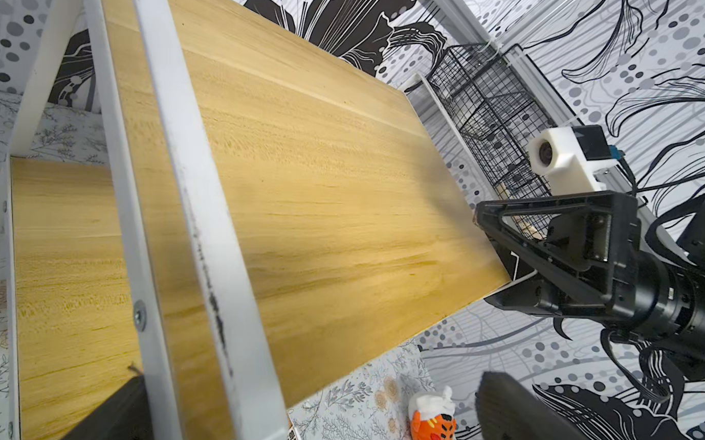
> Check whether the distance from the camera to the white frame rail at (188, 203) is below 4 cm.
No
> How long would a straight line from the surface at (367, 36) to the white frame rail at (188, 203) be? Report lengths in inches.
23.0 in
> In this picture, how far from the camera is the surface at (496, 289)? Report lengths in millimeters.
282 mm
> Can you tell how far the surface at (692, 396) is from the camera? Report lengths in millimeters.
598 mm
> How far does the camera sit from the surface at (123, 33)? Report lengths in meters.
0.110 m
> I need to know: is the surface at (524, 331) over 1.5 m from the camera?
No
